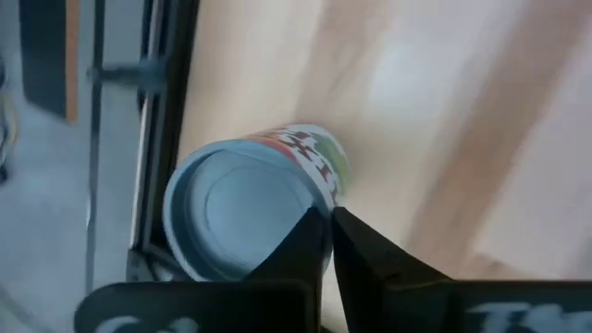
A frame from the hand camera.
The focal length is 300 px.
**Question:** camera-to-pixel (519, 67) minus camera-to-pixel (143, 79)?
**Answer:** approx. -71 millimetres

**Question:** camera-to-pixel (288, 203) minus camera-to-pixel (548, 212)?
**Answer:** approx. -36 millimetres

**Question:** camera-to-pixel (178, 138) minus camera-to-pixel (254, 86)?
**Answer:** approx. 35 millimetres

